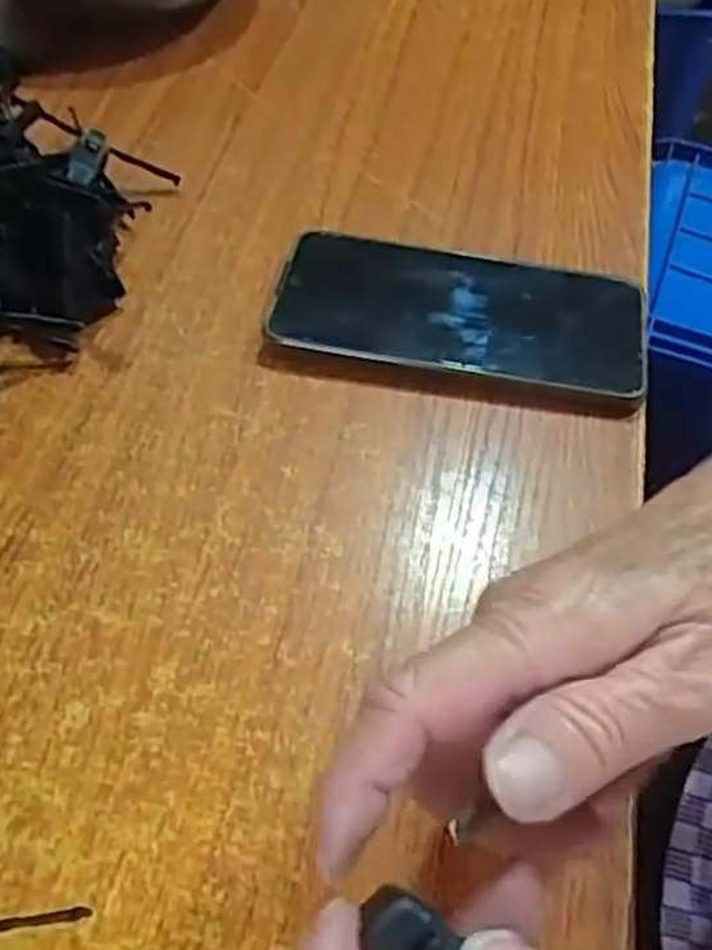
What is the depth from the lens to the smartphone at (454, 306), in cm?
39.1
